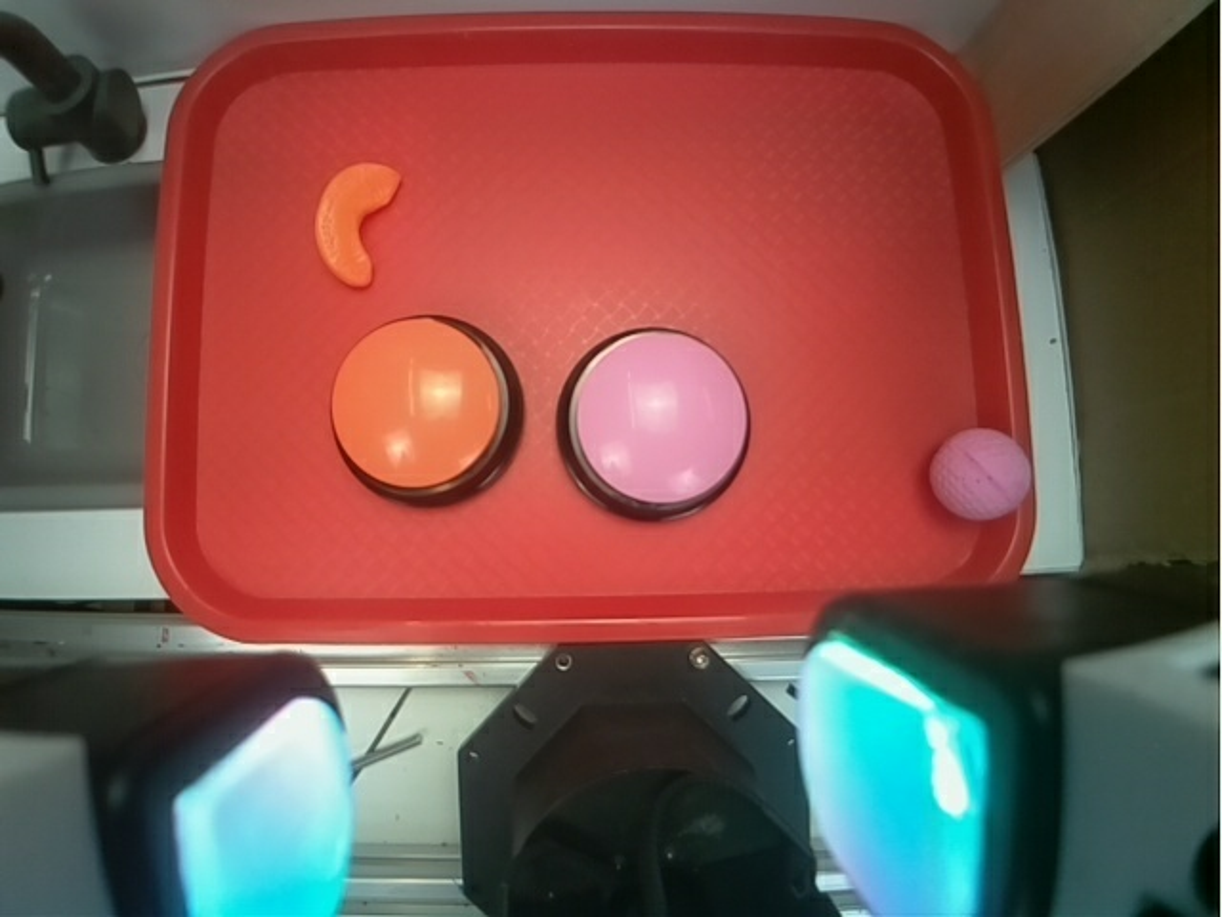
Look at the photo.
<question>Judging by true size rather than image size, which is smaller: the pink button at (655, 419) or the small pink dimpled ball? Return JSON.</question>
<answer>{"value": "small pink dimpled ball"}</answer>
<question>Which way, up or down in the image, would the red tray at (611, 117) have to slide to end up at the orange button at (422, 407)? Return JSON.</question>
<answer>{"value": "down"}</answer>
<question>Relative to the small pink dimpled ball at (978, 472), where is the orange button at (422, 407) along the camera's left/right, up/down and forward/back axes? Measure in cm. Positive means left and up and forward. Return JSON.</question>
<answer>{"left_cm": 23.8, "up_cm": 2.7, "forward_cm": 0.1}</answer>
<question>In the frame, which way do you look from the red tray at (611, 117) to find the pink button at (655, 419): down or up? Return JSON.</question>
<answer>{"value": "down"}</answer>
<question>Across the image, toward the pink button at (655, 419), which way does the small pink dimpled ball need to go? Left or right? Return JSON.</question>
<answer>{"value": "left"}</answer>
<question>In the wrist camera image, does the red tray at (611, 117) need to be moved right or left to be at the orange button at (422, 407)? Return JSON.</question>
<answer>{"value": "left"}</answer>
